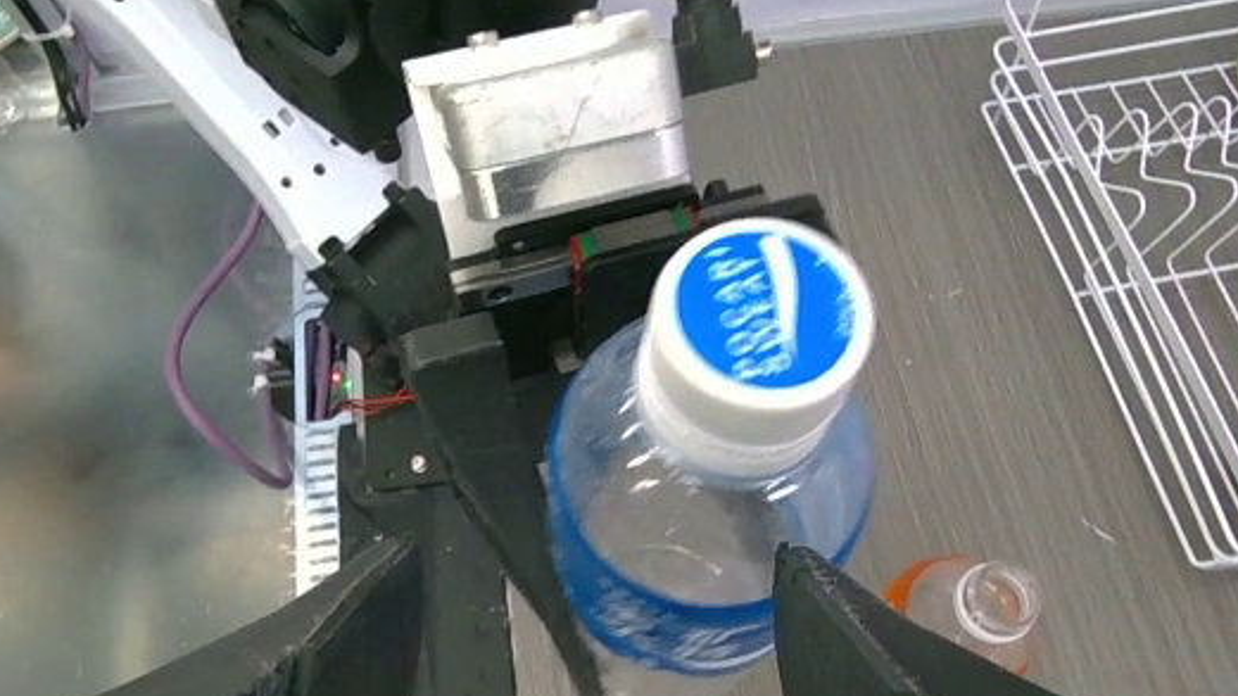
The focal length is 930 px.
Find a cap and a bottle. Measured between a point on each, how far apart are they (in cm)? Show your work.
Cap: pixel (763, 317), depth ≈ 11.8 cm
Bottle: pixel (711, 435), depth ≈ 12.5 cm
Offset in the image plane ≈ 1.6 cm
Depth offset = 12.5 − 11.8 = 0.7 cm
Total distance = √(offset in the image plane² + depth offset²) = √(1.6² + 0.7²) = 1.7 cm
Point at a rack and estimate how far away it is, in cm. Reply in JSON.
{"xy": [1213, 298], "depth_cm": 63.4}
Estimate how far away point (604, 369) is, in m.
0.163
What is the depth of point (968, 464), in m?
0.602
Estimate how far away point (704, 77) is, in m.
0.172
